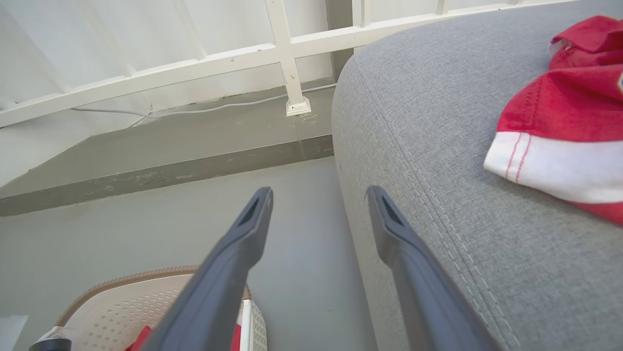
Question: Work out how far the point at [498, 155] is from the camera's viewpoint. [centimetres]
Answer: about 12.9 cm

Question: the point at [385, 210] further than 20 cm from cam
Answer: no

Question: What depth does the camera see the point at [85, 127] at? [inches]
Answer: about 30.9 in

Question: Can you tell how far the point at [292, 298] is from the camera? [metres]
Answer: about 0.424 m

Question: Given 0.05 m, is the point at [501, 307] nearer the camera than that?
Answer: no

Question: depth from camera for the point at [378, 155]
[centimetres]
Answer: about 20.7 cm

